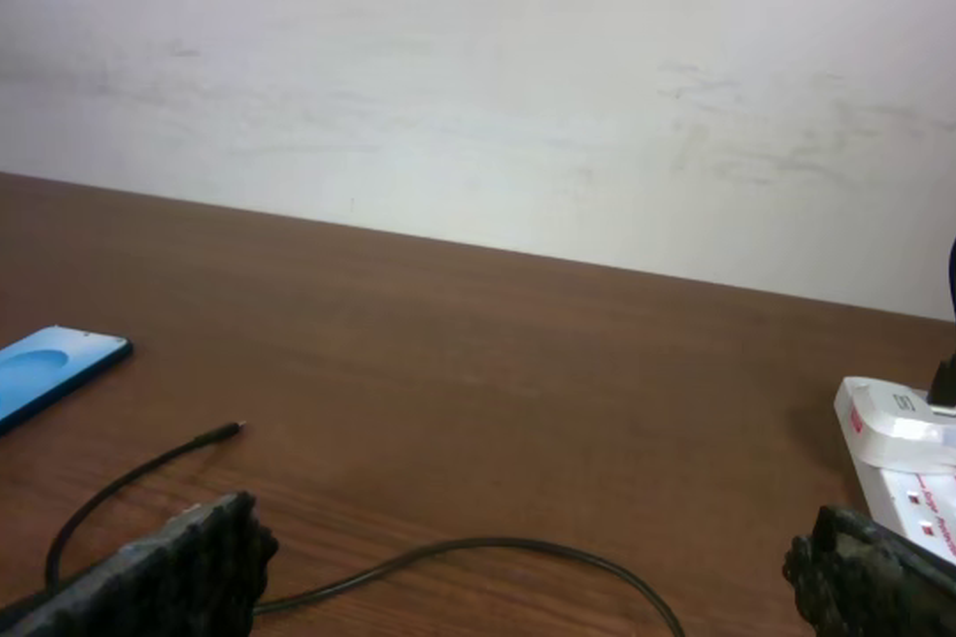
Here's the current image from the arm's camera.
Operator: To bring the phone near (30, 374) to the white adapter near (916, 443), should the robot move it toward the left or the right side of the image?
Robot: Right
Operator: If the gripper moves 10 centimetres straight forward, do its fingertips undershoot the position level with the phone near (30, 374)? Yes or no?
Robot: Yes
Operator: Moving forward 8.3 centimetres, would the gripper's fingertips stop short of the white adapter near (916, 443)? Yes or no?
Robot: Yes
